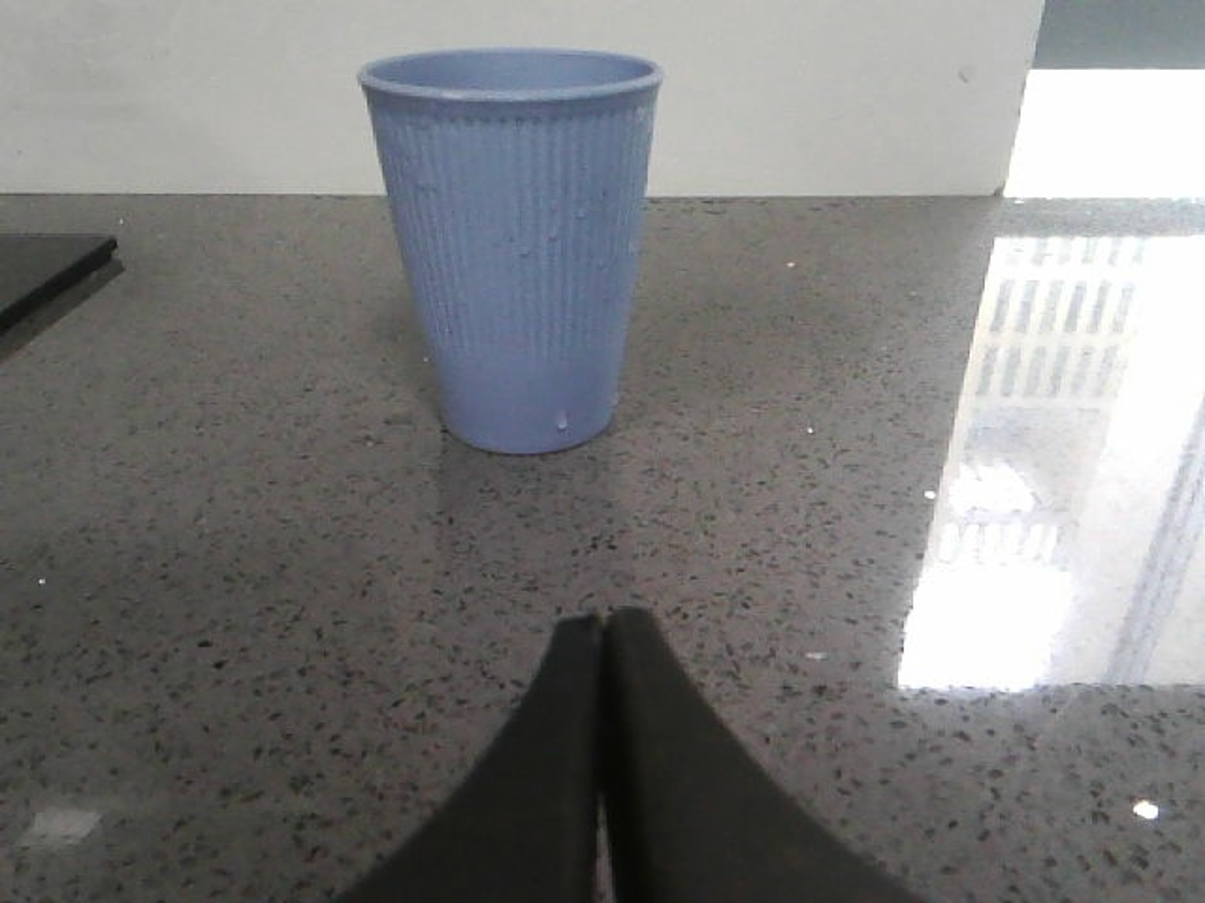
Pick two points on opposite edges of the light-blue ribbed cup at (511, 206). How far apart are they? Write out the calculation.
Real span ≈ 12.4 cm
Endpoints: (511, 49), (511, 454)
Apparent span = 454 − 49 = 405 px
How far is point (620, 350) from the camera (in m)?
0.282
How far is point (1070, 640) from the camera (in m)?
0.212
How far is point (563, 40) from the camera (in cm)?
49.8
